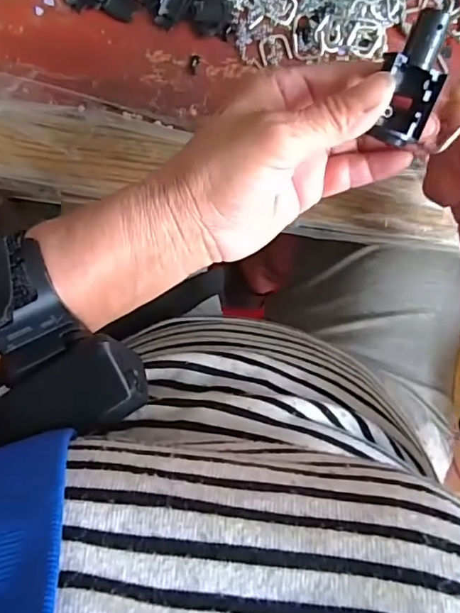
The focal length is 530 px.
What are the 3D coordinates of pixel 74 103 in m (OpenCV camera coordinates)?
(-0.094, -0.123, 0.303)

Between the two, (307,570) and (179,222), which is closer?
(307,570)

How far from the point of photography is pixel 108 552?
0.160m

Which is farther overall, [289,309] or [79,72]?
[289,309]

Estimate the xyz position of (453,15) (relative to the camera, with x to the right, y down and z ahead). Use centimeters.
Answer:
(14.1, -18.4, 31.6)

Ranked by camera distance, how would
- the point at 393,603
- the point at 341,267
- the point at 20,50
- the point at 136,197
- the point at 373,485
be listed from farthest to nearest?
1. the point at 341,267
2. the point at 20,50
3. the point at 136,197
4. the point at 373,485
5. the point at 393,603

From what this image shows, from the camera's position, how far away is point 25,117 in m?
0.286

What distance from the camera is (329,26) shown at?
306 mm

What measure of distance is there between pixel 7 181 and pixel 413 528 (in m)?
0.266

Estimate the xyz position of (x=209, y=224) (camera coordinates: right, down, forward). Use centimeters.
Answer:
(-0.9, -3.5, 21.5)

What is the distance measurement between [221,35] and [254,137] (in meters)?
0.148

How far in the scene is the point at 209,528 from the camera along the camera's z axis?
0.548 ft

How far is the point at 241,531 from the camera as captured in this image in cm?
16.8

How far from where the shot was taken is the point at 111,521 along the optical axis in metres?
0.166

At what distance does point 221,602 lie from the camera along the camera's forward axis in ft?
0.525

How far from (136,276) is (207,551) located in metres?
0.108

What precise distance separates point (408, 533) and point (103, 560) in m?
0.092

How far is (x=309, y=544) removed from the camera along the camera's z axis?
0.548 feet

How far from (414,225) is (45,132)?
0.223 metres

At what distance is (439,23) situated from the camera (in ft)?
0.642

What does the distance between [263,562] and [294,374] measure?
6.64 inches

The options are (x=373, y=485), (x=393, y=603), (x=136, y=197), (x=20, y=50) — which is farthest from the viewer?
(x=20, y=50)

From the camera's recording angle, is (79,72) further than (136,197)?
Yes
